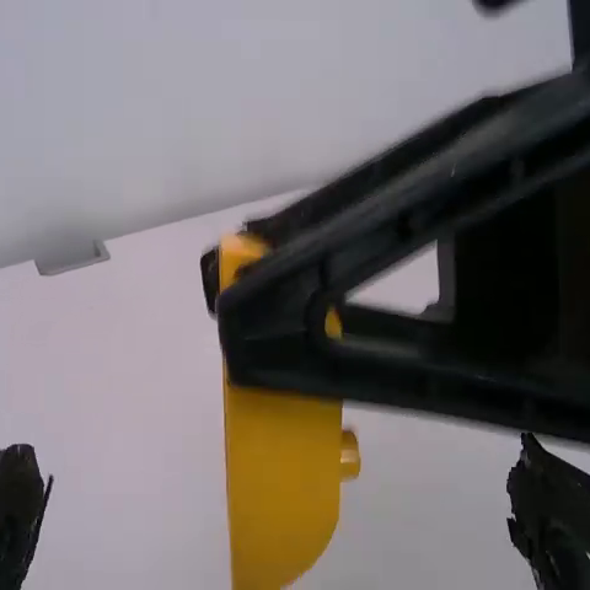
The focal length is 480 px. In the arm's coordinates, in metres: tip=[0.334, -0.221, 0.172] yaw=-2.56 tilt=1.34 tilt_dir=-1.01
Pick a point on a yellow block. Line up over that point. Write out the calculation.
Yellow block: pixel (284, 493)
Where the gripper would land: (273, 473)
Error right in the picture ≈ 0.002 m
Error up in the picture ≈ -0.006 m
Picture right, in the arm's axes = (cos(yaw), sin(yaw)) = (cos(-2.56), sin(-2.56)) = (-0.836, -0.549)
Picture up, in the arm's axes = (-sin(yaw), cos(yaw)) = (0.549, -0.836)
Move = error right × picture right + error up × picture up = 0.002 × (-0.836, -0.549) + (-0.006) × (0.549, -0.836) = (-0.005, 0.004) m
Target = tip + move = (0.334, -0.221) + (-0.005, 0.004) = (0.329, -0.217) m
Distance to move = √((-0.005)² + 0.004²) = 0.006 m
Lined up before moving (within 0.02 m)? 0.006 < 0.02, so yes
